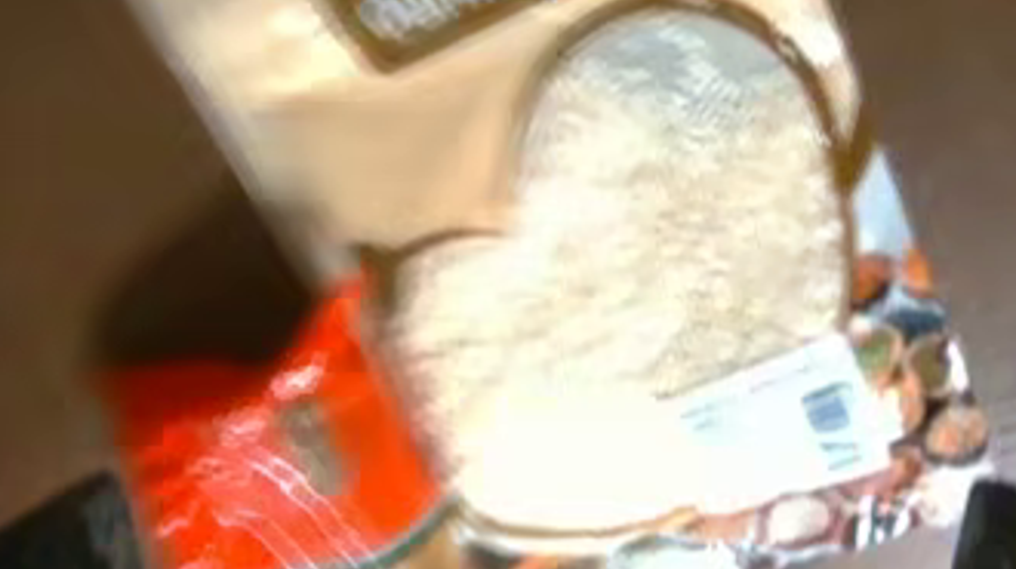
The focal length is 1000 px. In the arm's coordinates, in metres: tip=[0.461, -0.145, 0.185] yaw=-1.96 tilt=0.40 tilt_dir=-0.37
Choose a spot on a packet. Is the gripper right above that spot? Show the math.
Packet: at (484, 10)
Spot straight below the gripper: (554, 282)
Offset right in the image ≈ -0.017 m
Offset up in the image ≈ 0.069 m
Image right, in the arm's axes = (cos(yaw), sin(yaw)) = (cos(-1.96), sin(-1.96)) = (-0.379, -0.925)
Image up, in the arm's axes = (-sin(yaw), cos(yaw)) = (0.925, -0.379)
Move = offset right × image right + offset up × image up = -0.017 × (-0.379, -0.925) + 0.069 × (0.925, -0.379) = (0.070, -0.010) m
Goal = tip + move = (0.461, -0.145) + (0.070, -0.010) = (0.531, -0.155) m
Length of the move = √(0.070² + (-0.010)²) = 0.071 m
Lined up (within 0.02 m)? 0.071 ≥ 0.02, so no
